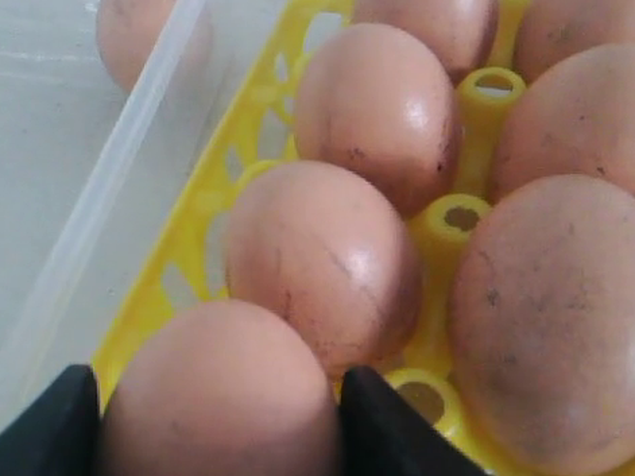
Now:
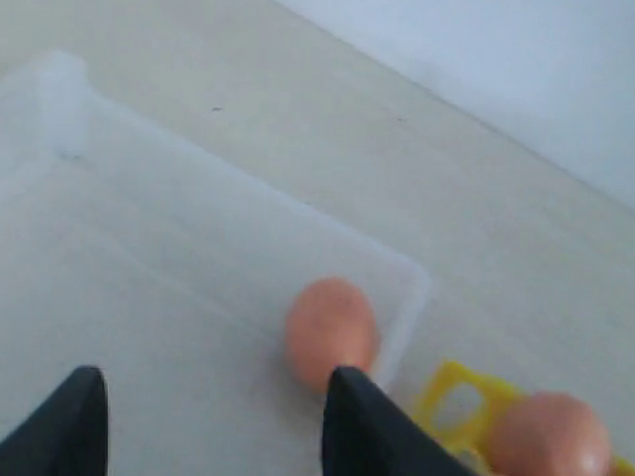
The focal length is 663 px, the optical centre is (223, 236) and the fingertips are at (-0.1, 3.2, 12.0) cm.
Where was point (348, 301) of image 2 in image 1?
out of view
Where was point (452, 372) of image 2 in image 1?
[303, 8]
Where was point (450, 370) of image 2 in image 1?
[300, 6]
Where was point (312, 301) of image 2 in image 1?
out of view
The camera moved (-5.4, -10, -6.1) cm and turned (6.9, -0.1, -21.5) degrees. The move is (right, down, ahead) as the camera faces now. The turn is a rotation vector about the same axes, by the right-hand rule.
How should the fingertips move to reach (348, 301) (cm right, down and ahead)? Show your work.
In image 1: out of view, so can't triangulate
Depth ≈ 31.1 cm
Right of the camera = (x - centre x) * depth / focal length = (348 - 223) * 31.1 / 663 = 5.9 cm
Down from the camera = (y - centre y) * depth / focal length = (301 - 236) * 31.1 / 663 = 3.0 cm
Offset = (right, down, depth) - fingertips = (5.9, 3.0, 31.1) - (-0.1, 3.2, 12.0) = (6.0, -0.2, 19.1) cm
If I closed now, would that point be between the fingertips? no
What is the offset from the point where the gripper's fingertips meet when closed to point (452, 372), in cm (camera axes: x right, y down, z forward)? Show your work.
In image 1: (303, 8)
Lens distortion: small
Corrected for the turn = (303, 8) rotated by (-6.9, 0.1, 21.5) degrees = (363, 136)
Shift in y = 136 - 372 = -236 px
Pixels from centre = 136 - 236 = -100 px
Depth = (focal length * move down - pixels from centre * move ahead) / shift = (663 * (-10) - (-100) * (-6.1)) / (-236) = (-6630 - 610) / (-236) = -7240 / (-236) = 30.7 cm
Right of the camera = (x - centre x) * depth / focal length = (452 - 223) * 30.7 / 663 = 10.6 cm
Down from the camera = (y - centre y) * depth / focal length = (372 - 236) * 30.7 / 663 = 6.3 cm
Offset = (right, down, depth) - fingertips = (10.6, 6.3, 30.7) - (-0.1, 3.2, 12.0) = (10.7, 3.1, 18.7) cm
If I closed now, would that point be between the fingertips? no
